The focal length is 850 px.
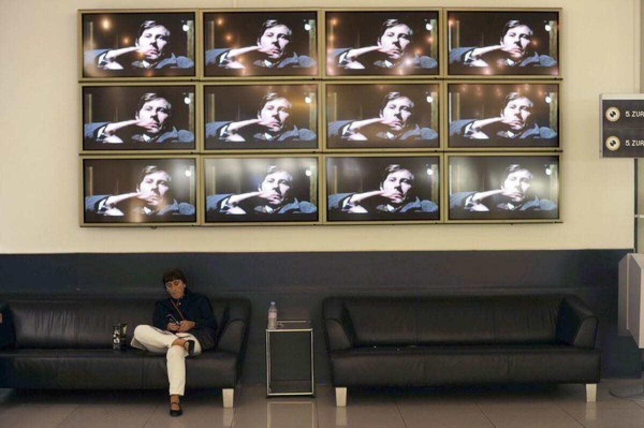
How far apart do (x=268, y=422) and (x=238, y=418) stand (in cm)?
26

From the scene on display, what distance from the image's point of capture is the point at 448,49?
716 cm

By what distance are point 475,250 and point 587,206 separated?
1056 mm

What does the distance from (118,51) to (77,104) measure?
582 millimetres

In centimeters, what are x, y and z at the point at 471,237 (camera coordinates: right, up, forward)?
(128, -20, 732)

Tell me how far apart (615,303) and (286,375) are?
2.88m

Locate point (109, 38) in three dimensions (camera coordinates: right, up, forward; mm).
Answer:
(-1777, 1468, 7121)

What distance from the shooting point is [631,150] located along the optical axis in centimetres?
686

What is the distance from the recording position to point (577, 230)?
736cm

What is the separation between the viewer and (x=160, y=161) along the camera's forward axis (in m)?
7.15

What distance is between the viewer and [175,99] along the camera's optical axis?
714 cm

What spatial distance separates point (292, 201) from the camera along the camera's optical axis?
281 inches

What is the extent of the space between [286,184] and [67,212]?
1890 mm

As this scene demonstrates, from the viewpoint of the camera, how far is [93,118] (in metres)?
7.14

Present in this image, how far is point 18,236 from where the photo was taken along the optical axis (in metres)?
7.29

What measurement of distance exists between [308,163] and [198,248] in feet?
3.90

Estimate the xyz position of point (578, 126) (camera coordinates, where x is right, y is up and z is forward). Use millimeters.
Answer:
(2200, 749, 7320)

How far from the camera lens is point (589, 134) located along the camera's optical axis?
7328 mm
